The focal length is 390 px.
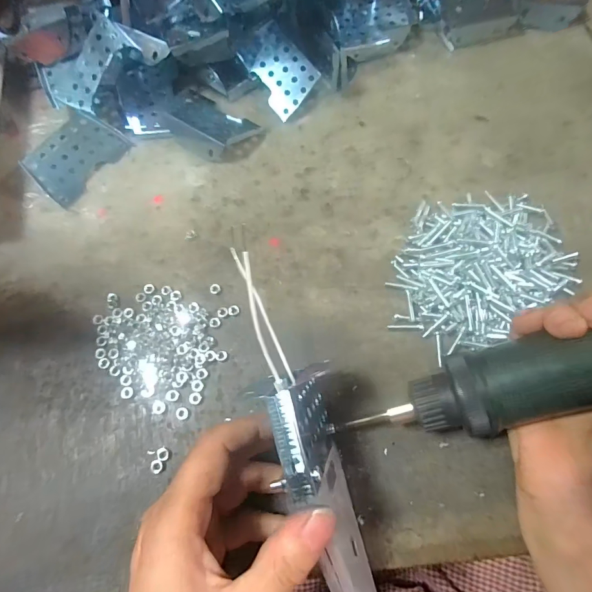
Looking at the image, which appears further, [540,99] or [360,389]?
[540,99]

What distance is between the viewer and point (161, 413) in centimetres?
23.9

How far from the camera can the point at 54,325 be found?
0.260 metres

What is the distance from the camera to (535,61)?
1.111 ft

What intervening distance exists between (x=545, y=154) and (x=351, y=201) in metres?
0.157

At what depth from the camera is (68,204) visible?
295mm

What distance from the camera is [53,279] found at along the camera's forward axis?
27.2 centimetres

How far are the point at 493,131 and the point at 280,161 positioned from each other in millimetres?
169

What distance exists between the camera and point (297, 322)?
0.830 feet

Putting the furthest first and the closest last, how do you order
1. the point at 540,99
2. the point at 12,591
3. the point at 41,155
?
the point at 540,99, the point at 41,155, the point at 12,591

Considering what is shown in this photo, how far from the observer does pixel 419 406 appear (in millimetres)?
202

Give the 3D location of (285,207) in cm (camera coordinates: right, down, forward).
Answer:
(-0.8, -6.5, 28.8)

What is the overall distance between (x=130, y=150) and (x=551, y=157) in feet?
1.070

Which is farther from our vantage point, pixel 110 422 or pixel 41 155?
pixel 41 155

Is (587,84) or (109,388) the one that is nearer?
(109,388)

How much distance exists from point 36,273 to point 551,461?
0.327 m

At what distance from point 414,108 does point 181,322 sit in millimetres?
244

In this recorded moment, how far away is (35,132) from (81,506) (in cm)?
28.2

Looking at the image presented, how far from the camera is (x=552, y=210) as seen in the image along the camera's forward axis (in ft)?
0.931

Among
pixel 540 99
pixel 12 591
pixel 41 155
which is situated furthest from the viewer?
pixel 540 99

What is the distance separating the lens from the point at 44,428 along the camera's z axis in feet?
0.780

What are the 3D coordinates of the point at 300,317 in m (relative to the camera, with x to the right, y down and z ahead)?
(0.003, 0.014, 0.255)

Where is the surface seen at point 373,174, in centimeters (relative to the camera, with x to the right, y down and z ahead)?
(5.8, -9.2, 29.6)
